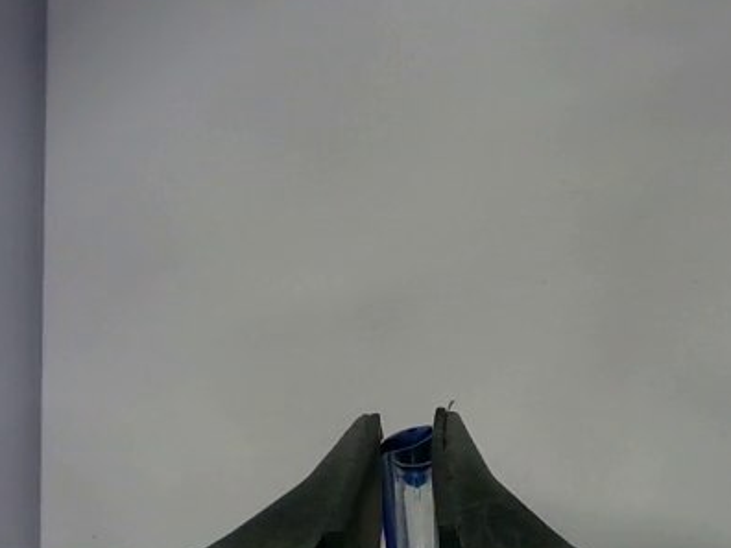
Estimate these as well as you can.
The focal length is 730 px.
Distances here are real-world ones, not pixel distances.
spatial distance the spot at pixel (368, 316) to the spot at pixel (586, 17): 16.1 cm
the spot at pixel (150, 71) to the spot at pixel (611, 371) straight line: 41.7 cm
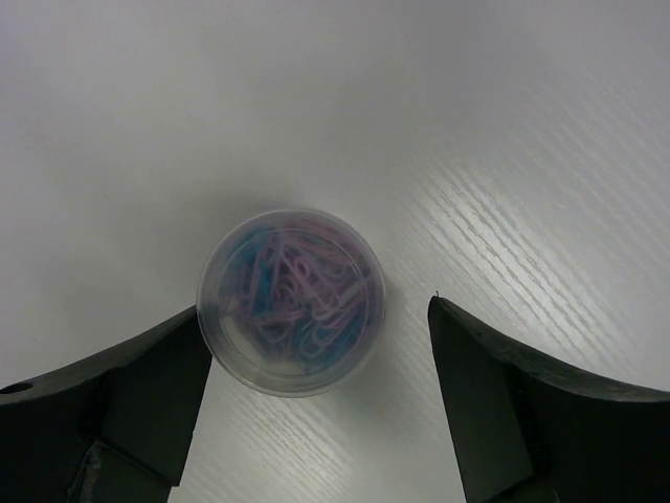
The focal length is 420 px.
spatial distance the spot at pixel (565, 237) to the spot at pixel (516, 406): 11.9 cm
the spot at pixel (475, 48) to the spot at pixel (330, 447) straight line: 18.0 cm
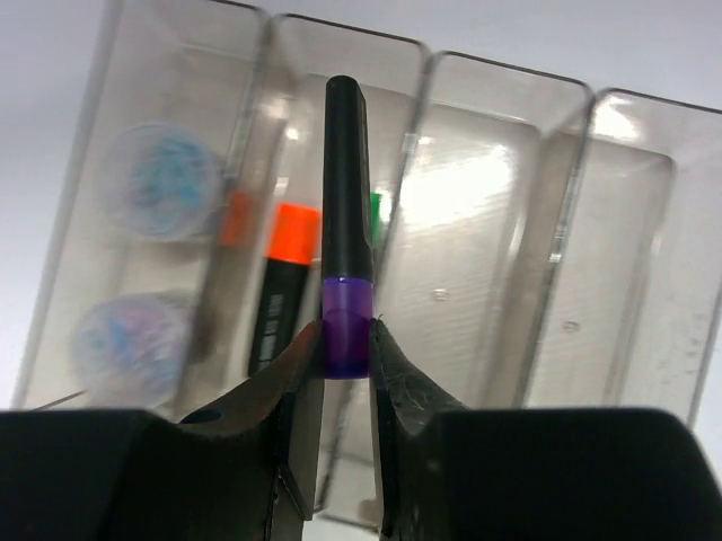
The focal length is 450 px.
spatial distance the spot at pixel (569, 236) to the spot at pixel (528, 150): 5.6 cm
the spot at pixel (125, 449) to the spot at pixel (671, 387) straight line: 30.6 cm
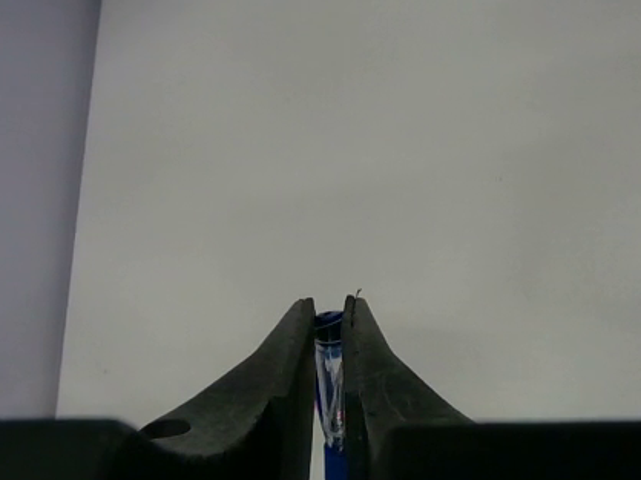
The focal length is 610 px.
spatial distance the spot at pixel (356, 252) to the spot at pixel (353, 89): 10.1 cm
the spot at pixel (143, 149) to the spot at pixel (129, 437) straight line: 56.4 cm
